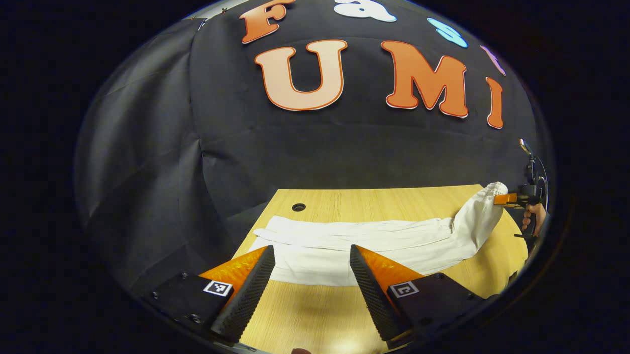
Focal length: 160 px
(1) Distance of the spot at pixel <231, 249> from camera < 50 cm? Reply YES or NO.
Solution: NO
(2) At what distance from the camera does the spot at pixel <238, 222> appear? I need it in cm. Number only.
Solution: 69
(3) Less than 40 cm from the camera: is that where the spot at pixel <358, 153> is? Reply YES or NO.
Solution: NO
(4) Range to the spot at pixel <417, 202>? I need it in cm. Number only.
Solution: 56
(5) Give the depth of the spot at pixel <415, 170> relative to the camera. I need it in cm. Number only.
Solution: 57
(6) Need depth of the spot at pixel <241, 229> from the camera. I need it in cm. Number only.
Solution: 70
(7) From the spot at pixel <192, 146>, how far is the spot at pixel <241, 229>? I need it in cm. Number only.
Solution: 50
